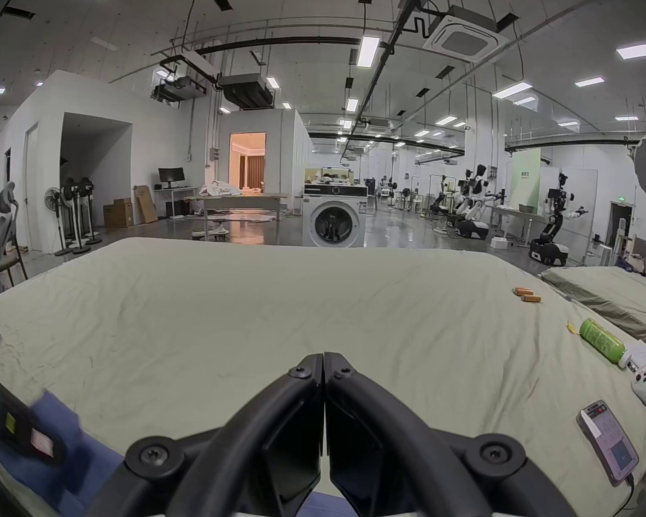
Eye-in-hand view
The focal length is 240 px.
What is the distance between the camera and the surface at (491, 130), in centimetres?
Approximately 525.8 cm
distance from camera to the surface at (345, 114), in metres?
Approximately 7.693 m
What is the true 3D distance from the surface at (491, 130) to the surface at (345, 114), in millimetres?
Approximately 5018 mm
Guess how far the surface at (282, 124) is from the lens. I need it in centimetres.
Approximately 621.8 cm
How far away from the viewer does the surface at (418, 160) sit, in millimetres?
Approximately 7505 mm
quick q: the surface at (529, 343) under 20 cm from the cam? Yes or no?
No
